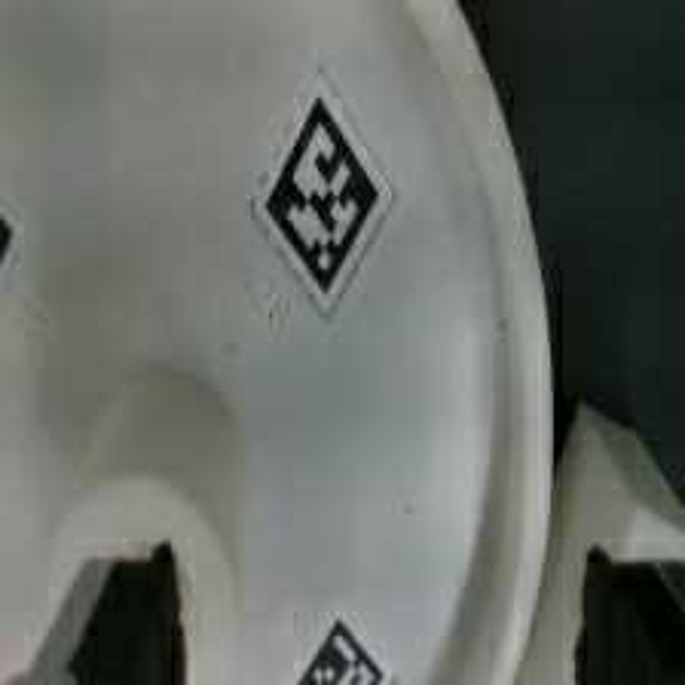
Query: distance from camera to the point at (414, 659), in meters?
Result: About 0.152 m from the camera.
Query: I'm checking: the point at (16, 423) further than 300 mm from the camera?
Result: no
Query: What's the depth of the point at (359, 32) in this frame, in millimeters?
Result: Looks like 108 mm.
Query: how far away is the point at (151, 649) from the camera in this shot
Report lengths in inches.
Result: Its depth is about 2.9 in.
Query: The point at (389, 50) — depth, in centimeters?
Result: Around 10.8 cm.
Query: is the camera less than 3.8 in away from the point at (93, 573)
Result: yes
